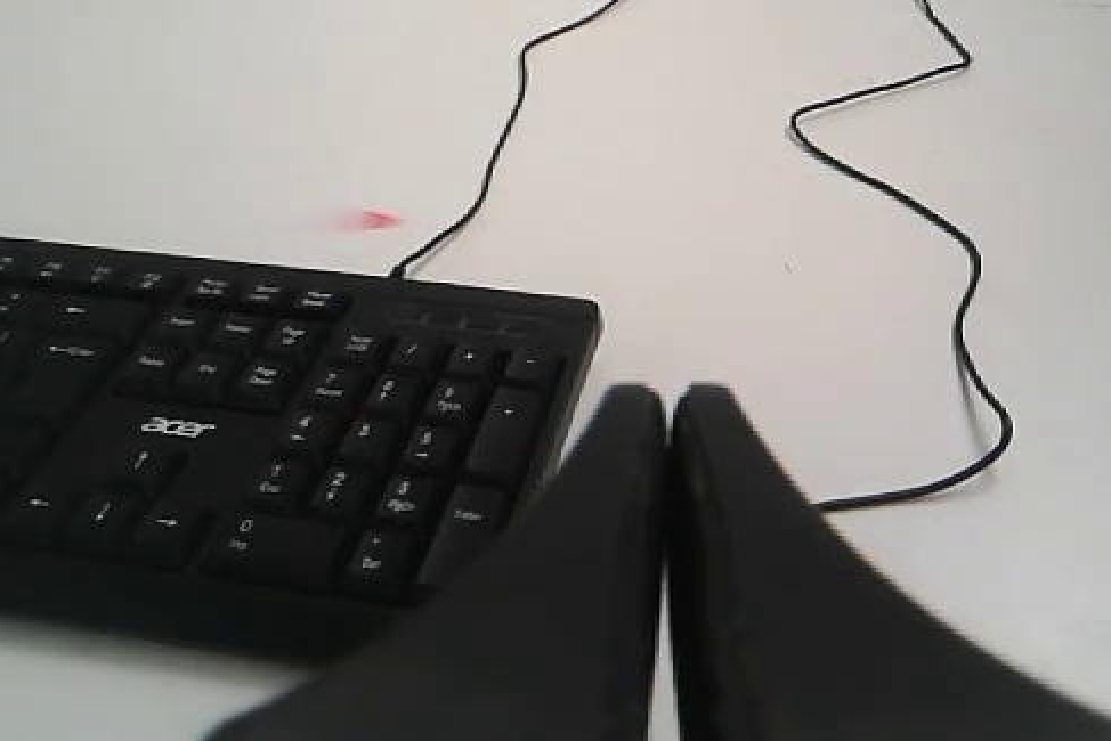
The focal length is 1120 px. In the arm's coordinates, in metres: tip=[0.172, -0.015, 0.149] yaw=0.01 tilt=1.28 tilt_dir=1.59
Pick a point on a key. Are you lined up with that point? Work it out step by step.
Key: at (272, 550)
Spot straight below the gripper: below the image
Error right in the image ≈ -0.104 m
Error up in the image ≈ 0.112 m
Image right, in the arm's axes = (cos(yaw), sin(yaw)) = (cos(0.01), sin(0.01)) = (1.000, 0.010)
Image up, in the arm's axes = (-sin(yaw), cos(yaw)) = (-0.010, 1.000)
Move = error right × image right + error up × image up = -0.104 × (1.000, 0.010) + 0.112 × (-0.010, 1.000) = (-0.105, 0.111) m
Goal = tip + move = (0.172, -0.015) + (-0.105, 0.111) = (0.067, 0.096) m
Length of the move = √((-0.105)² + 0.111²) = 0.153 m
Lined up (within 0.02 m)? 0.153 ≥ 0.02, so no
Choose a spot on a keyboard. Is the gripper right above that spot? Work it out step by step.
Keyboard: at (240, 459)
Spot straight below the gripper: below the image
Error right in the image ≈ -0.123 m
Error up in the image ≈ 0.145 m
Image right, in the arm's axes = (cos(yaw), sin(yaw)) = (cos(0.01), sin(0.01)) = (1.000, 0.010)
Image up, in the arm's axes = (-sin(yaw), cos(yaw)) = (-0.010, 1.000)
Move = error right × image right + error up × image up = -0.123 × (1.000, 0.010) + 0.145 × (-0.010, 1.000) = (-0.124, 0.144) m
Goal = tip + move = (0.172, -0.015) + (-0.124, 0.144) = (0.048, 0.129) m
Length of the move = √((-0.124)² + 0.144²) = 0.190 m
Lined up (within 0.02 m)? 0.190 ≥ 0.02, so no
